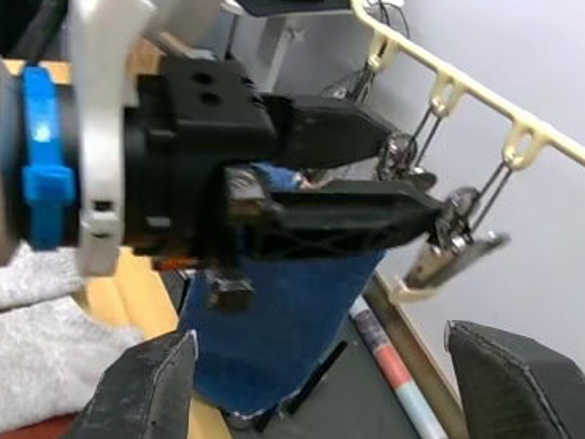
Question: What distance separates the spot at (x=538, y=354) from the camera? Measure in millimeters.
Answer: About 81 mm.

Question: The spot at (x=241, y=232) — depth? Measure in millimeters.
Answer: About 176 mm.

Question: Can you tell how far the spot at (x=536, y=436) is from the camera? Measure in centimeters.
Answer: About 6.9 cm.

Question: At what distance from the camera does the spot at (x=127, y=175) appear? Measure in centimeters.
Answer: About 16.9 cm.

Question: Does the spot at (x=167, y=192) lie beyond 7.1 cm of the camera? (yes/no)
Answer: Yes.

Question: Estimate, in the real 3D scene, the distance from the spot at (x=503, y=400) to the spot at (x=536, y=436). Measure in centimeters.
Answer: About 1.0 cm.

